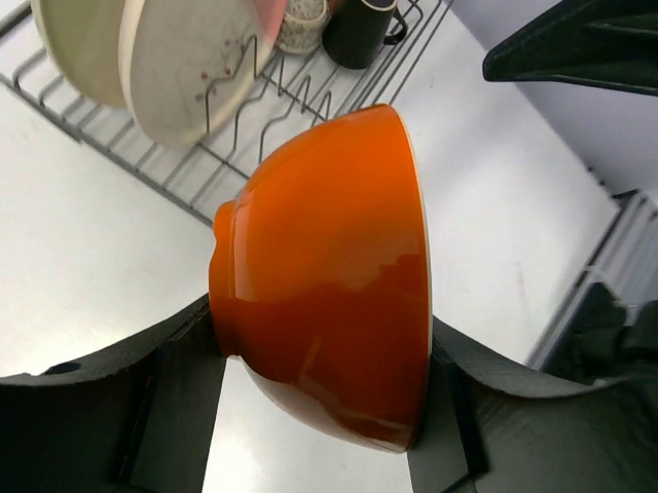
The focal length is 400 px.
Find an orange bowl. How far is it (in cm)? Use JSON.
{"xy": [321, 303], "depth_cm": 9.2}
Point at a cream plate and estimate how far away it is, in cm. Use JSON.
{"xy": [181, 48], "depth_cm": 30.1}
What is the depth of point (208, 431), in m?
0.119
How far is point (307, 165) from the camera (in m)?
0.102
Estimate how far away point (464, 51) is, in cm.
57.0
